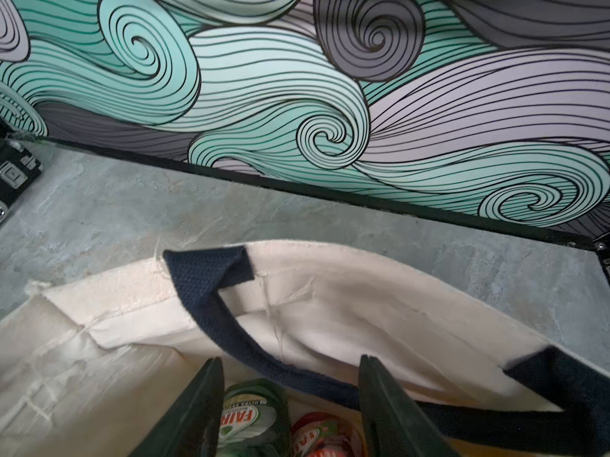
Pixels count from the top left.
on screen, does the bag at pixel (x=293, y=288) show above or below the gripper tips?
Above.

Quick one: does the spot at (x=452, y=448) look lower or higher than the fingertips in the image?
Lower.

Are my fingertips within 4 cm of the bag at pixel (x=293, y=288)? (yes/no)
No.

